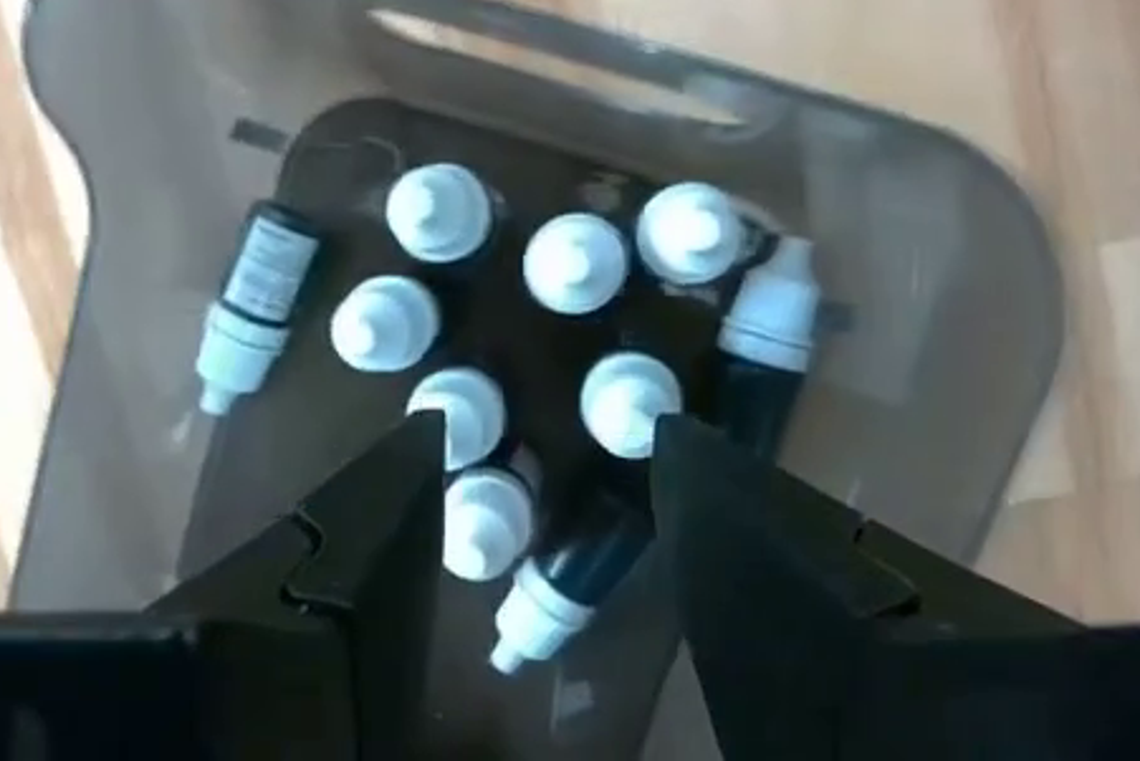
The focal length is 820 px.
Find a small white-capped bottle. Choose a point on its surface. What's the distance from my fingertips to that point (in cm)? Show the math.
Where the fingertips would meet: at (565, 457), depth: about 11.0 cm
Small white-capped bottle: at (385, 319), depth: about 14.2 cm
Ahead = object depth - fingertip depth = 14.2 - 11.0 = 3.2 cm
Right of the fingertips: about -2.8 cm
Down from the fingertips: about -1.8 cm
Total distance = sqrt(ahead^2 + right^2 + down^2) = sqrt(3.2^2 + (-2.8)^2 + (-1.8)^2) = 4.6 cm
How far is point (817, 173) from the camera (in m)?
0.17
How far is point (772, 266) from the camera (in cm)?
14.8
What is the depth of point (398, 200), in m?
0.14
